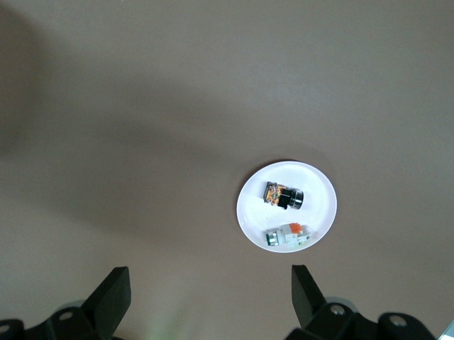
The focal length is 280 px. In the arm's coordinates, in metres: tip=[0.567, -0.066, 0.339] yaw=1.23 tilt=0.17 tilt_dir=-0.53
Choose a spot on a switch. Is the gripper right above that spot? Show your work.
Switch: at (283, 195)
Spot straight below the gripper: (226, 151)
Offset right in the picture ~ 0.100 m
Offset up in the picture ~ -0.073 m
Picture right, in the arm's axes = (cos(yaw), sin(yaw)) = (cos(1.23), sin(1.23)) = (0.334, 0.942)
Picture up, in the arm's axes = (-sin(yaw), cos(yaw)) = (-0.942, 0.334)
Move = offset right * picture right + offset up * picture up = 0.100 * (0.334, 0.942) + (-0.073) * (-0.942, 0.334) = (0.102, 0.070) m
Goal = tip + move = (0.567, -0.066) + (0.102, 0.070) = (0.669, 0.004) m
Distance to move = sqrt(0.102**2 + 0.070**2) = 0.124 m
Lined up (within 0.02 m)? 0.124 >= 0.02, so no
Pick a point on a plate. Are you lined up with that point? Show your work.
Plate: at (319, 192)
Spot straight below the gripper: (226, 151)
Offset right in the picture ~ 0.171 m
Offset up in the picture ~ -0.076 m
Picture right, in the arm's axes = (cos(yaw), sin(yaw)) = (cos(1.23), sin(1.23)) = (0.334, 0.942)
Picture up, in the arm's axes = (-sin(yaw), cos(yaw)) = (-0.942, 0.334)
Move = offset right * picture right + offset up * picture up = 0.171 * (0.334, 0.942) + (-0.076) * (-0.942, 0.334) = (0.129, 0.136) m
Goal = tip + move = (0.567, -0.066) + (0.129, 0.136) = (0.696, 0.070) m
Distance to move = sqrt(0.129**2 + 0.136**2) = 0.187 m
Lined up (within 0.02 m)? 0.187 >= 0.02, so no
